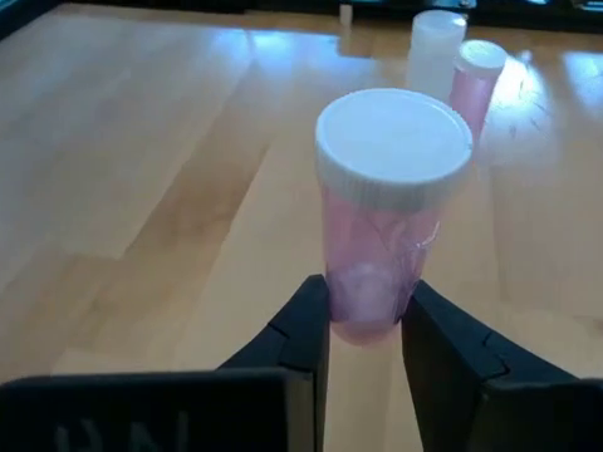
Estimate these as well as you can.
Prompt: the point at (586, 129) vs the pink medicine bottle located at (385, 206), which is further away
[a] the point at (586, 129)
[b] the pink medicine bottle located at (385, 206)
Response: a

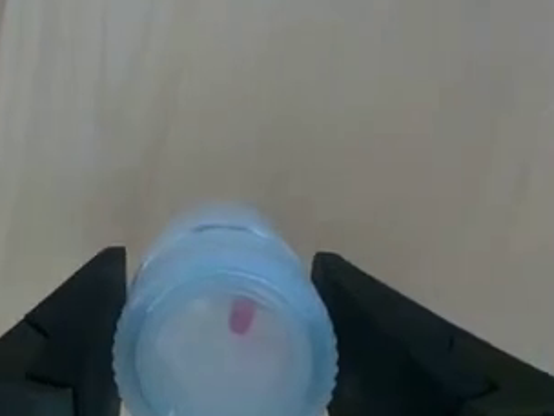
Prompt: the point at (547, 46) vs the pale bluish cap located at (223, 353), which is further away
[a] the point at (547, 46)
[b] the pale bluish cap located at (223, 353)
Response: a

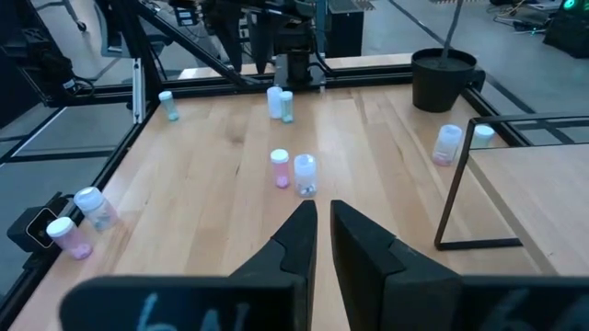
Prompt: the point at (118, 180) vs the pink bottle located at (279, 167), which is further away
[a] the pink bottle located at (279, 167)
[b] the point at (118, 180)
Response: b

